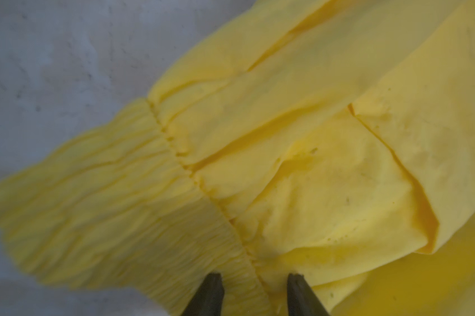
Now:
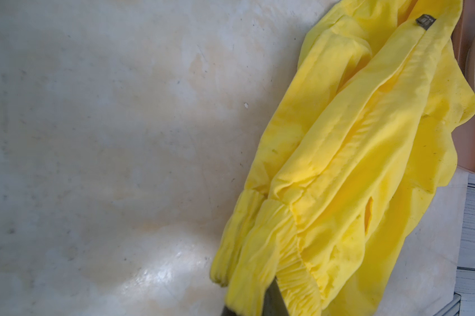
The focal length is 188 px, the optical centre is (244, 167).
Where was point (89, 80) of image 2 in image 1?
[177, 7]
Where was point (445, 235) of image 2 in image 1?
out of view
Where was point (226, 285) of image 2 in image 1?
moved
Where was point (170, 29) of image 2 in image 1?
out of view
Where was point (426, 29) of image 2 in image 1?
out of view
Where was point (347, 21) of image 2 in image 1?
out of view
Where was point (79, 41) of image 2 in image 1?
out of view
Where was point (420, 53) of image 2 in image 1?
out of view
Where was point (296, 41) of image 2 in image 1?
out of view
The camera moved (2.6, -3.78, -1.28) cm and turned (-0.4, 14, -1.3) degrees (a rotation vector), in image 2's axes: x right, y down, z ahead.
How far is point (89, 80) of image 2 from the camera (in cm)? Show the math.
In image 1: (177, 7)
Lens distortion: small, but non-square pixels can throw off triangulation
Depth ≈ 10.0 cm
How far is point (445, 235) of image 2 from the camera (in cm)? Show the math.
In image 1: out of view, so can't triangulate
Depth ≈ 43.2 cm
